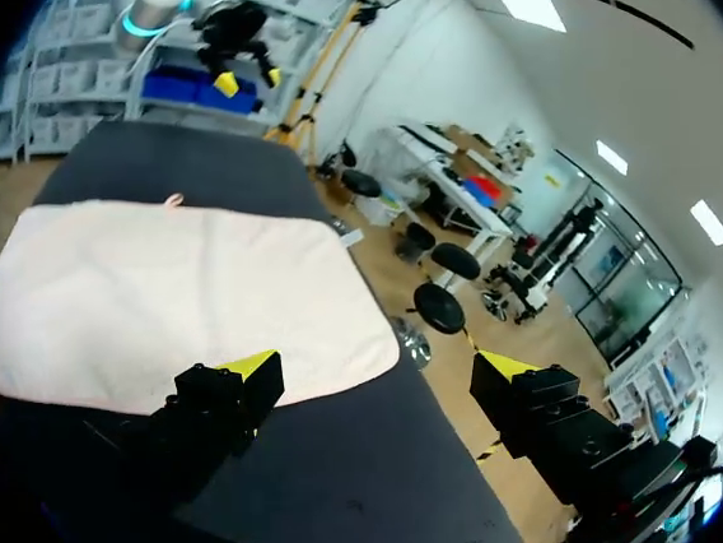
the towel near <171, 293> depth from viewpoint:
0.290 m
straight-line distance the point at <390, 371> to the towel near <171, 293>:
0.329 m
the point at <561, 255> distance to camera:
1.996 m
the point at <288, 277> depth from viewpoint:
0.418 m
